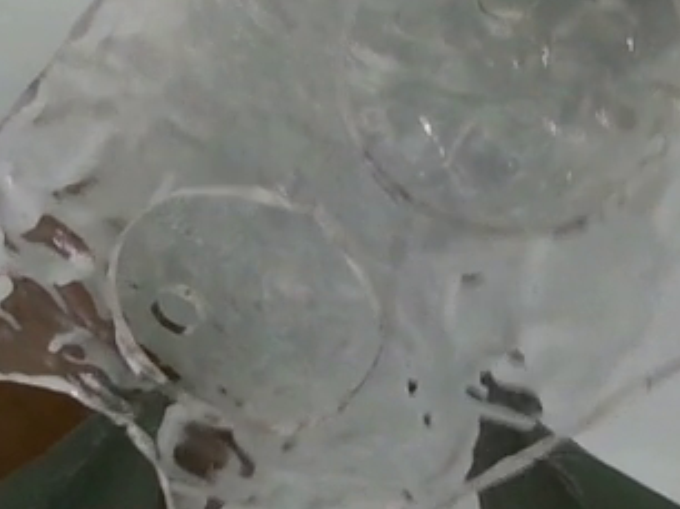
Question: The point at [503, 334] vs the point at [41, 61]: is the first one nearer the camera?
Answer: yes

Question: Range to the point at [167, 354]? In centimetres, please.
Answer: 11

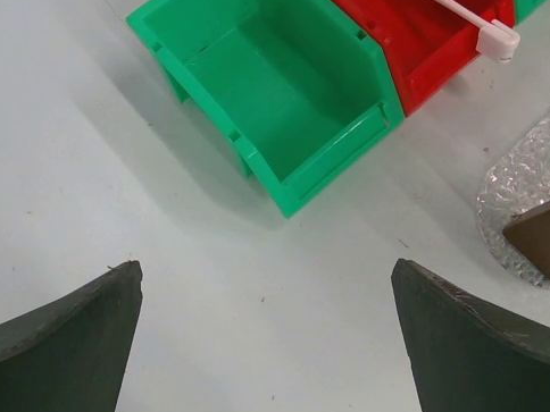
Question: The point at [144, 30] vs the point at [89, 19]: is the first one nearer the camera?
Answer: yes

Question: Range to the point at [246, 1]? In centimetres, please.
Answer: 38

